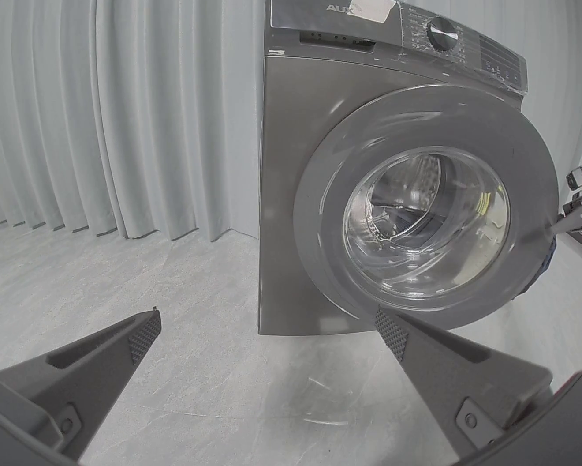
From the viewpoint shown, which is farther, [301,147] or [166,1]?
[166,1]

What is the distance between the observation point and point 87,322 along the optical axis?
0.587m

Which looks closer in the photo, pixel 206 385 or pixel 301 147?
pixel 301 147

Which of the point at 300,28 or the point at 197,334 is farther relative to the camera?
the point at 197,334

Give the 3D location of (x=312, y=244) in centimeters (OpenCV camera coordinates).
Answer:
(4.3, 2.3, 45.5)

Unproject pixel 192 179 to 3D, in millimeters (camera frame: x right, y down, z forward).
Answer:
(-417, -222, 900)

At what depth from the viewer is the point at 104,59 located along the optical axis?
0.513 m

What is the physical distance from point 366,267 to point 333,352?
1.032ft

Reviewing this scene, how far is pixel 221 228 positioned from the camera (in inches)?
41.14

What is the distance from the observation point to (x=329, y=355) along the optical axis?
661mm

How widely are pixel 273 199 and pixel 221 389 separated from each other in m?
0.518

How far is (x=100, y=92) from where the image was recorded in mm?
572

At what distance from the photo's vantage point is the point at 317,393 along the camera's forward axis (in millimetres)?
565

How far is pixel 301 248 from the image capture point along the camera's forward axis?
45.4 centimetres

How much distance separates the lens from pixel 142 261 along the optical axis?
0.876m

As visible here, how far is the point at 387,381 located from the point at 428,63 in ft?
2.523

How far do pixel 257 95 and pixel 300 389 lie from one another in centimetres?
92.2
